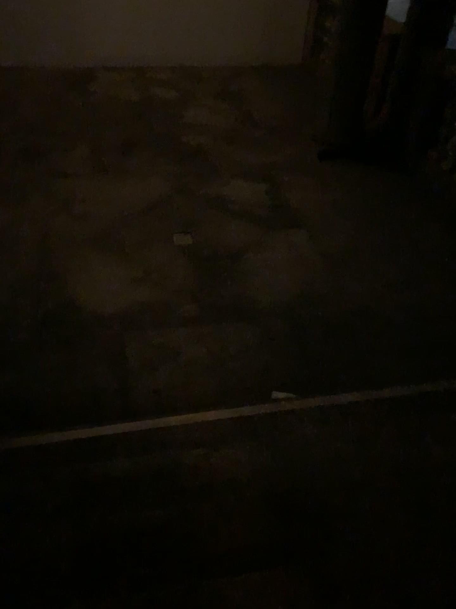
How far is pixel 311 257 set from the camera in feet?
12.3

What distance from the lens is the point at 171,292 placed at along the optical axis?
333 centimetres

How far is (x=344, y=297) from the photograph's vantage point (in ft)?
11.2

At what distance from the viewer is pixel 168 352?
2916mm

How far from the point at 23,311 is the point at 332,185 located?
2922mm

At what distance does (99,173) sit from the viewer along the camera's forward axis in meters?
4.56

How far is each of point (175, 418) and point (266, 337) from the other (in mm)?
849

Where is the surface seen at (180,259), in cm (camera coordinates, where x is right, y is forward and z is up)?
(-34, 362, 28)

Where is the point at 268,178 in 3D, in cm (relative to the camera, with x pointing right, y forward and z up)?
(38, 467, 111)

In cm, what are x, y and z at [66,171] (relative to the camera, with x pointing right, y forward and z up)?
(-146, 455, 115)

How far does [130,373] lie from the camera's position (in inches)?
109

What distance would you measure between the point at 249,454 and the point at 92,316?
147 centimetres

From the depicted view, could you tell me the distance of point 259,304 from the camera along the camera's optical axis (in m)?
3.29

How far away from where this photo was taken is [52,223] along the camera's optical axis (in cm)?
388

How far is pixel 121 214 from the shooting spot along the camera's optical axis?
4.05 meters
